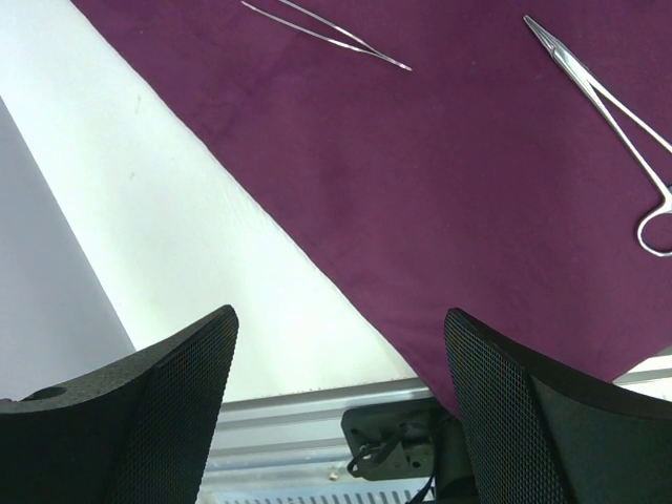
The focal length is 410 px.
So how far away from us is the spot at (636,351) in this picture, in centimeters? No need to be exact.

The depth is 26 cm.

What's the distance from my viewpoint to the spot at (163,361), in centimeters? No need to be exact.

Approximately 9 cm.

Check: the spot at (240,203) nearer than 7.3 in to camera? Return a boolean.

False

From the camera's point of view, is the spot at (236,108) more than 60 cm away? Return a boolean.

False

